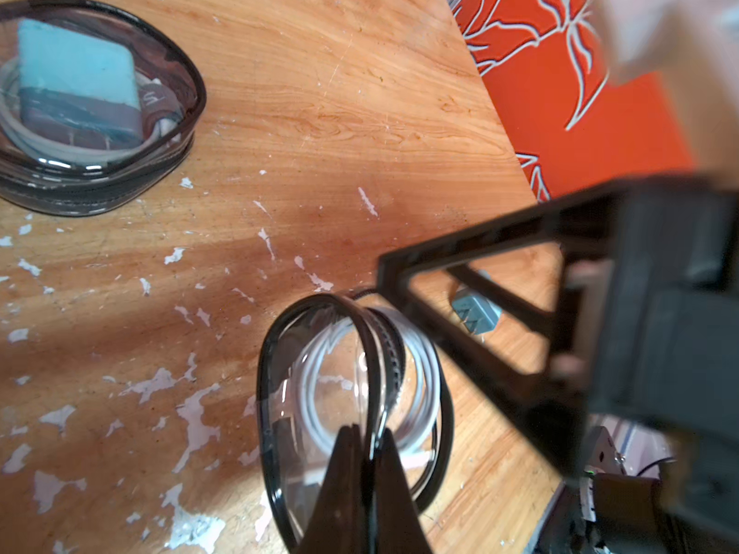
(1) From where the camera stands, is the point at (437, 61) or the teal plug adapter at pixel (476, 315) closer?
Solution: The teal plug adapter at pixel (476, 315) is nearer.
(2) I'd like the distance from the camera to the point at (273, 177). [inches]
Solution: Close to 8.8 in.
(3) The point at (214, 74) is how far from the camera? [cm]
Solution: It's 22.1 cm away.
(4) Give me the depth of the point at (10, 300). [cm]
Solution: I'd say 13.0 cm.
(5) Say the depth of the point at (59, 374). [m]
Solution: Around 0.131 m.
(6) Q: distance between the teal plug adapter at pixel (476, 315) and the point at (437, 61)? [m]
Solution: It comes to 0.378 m.
